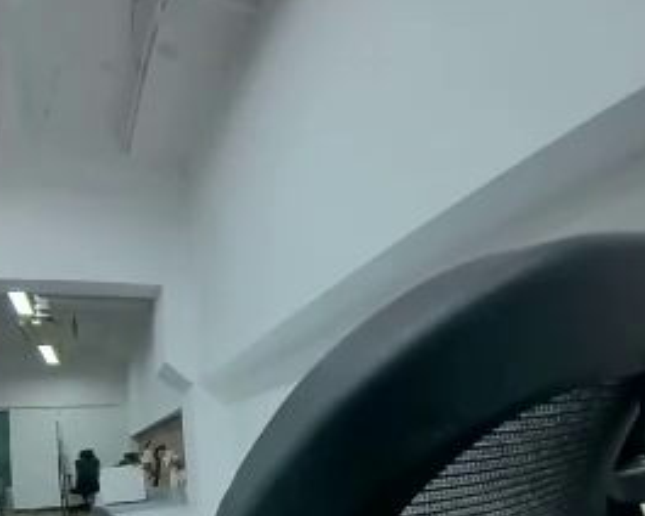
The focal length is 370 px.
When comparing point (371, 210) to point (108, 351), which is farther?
point (108, 351)

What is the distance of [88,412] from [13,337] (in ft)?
4.695

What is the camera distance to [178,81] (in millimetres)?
2065

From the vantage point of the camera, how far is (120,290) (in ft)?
6.757

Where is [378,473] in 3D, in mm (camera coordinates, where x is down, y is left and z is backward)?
(44, -13, -68)

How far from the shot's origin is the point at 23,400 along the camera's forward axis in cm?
344.9

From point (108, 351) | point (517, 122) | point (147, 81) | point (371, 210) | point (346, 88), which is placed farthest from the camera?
point (108, 351)

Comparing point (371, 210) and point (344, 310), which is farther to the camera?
point (344, 310)

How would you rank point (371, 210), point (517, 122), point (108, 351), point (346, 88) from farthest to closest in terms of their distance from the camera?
point (108, 351)
point (346, 88)
point (371, 210)
point (517, 122)

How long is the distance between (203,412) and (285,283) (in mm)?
1150

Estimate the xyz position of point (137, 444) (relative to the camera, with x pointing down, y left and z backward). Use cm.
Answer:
(232.2, 244.9, -398.3)

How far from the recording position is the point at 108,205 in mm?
2190

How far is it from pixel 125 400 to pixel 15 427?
1518 mm

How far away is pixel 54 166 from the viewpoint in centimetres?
212.9

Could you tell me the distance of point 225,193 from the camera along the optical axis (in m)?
1.791

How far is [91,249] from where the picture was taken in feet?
6.546

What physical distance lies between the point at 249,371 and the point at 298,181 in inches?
33.91

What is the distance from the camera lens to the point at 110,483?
70.23 inches

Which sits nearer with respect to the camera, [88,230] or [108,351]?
[88,230]

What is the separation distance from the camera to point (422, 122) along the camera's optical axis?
78.4 cm

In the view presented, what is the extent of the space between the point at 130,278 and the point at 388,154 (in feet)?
5.749

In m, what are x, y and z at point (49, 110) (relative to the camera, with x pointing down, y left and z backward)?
(-1.096, 1.692, -2.120)

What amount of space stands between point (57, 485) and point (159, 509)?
328.5cm
